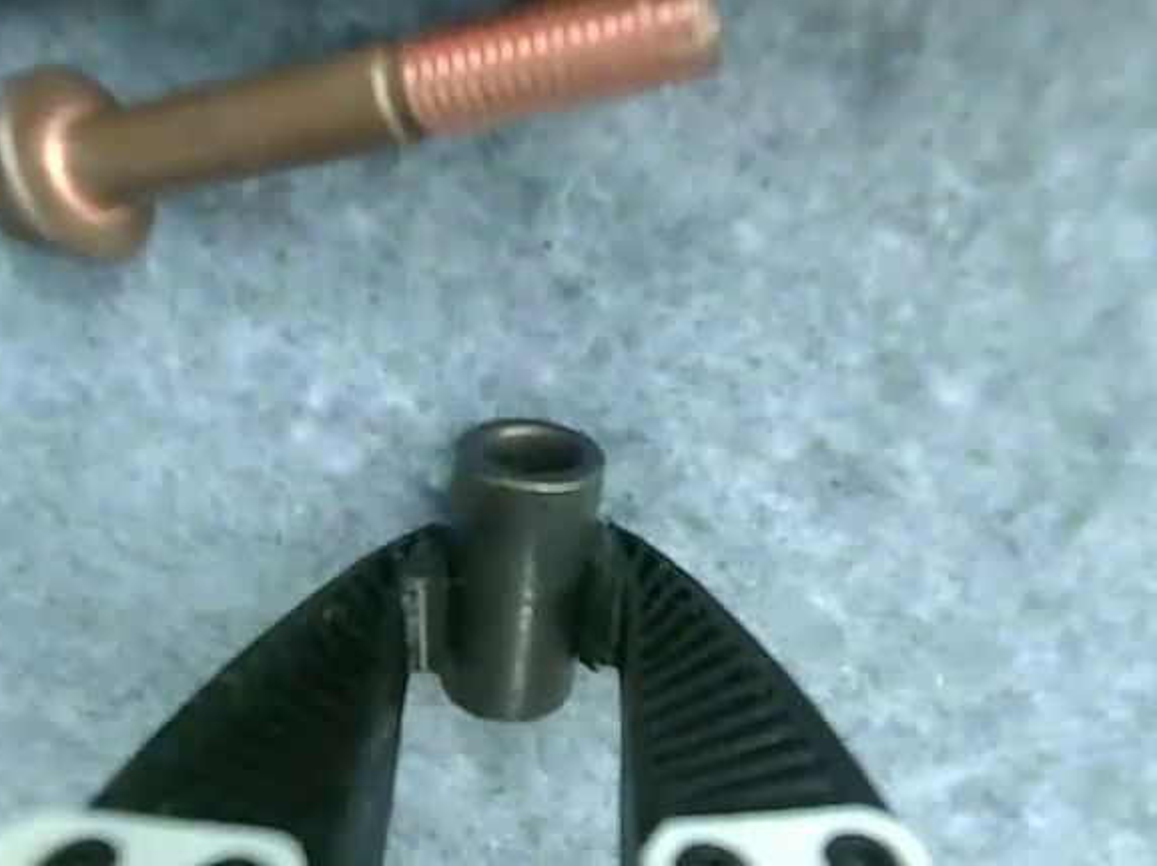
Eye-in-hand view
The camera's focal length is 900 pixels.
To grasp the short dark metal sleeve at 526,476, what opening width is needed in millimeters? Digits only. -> 17
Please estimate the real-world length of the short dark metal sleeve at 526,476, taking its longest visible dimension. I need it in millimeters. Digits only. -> 39
